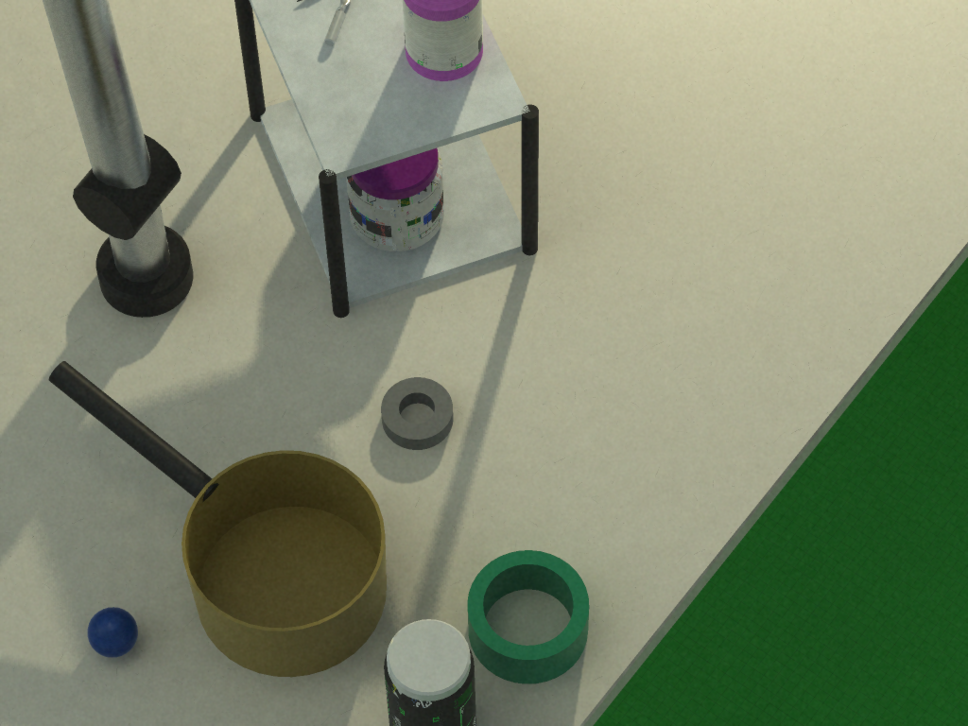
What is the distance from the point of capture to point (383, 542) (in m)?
2.42

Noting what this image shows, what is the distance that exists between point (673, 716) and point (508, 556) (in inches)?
30.22

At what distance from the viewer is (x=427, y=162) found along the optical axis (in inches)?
102.29

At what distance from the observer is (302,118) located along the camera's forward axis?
2.49 meters

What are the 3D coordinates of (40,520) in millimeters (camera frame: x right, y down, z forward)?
(-389, 138, 2538)

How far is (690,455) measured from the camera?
256.4 centimetres

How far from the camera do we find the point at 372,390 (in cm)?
260.2

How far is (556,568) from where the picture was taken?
2454 millimetres

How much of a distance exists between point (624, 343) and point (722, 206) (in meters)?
0.18

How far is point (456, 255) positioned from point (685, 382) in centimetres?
24.5

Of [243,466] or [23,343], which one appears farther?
[23,343]

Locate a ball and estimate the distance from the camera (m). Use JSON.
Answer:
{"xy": [112, 631], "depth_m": 2.437}

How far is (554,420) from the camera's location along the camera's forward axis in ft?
8.48

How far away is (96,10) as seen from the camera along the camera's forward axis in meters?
2.31

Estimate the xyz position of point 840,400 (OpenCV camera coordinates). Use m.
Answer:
(0.319, 0.033, 2.591)

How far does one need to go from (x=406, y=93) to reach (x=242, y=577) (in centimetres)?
44.2

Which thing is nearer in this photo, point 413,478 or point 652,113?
point 413,478
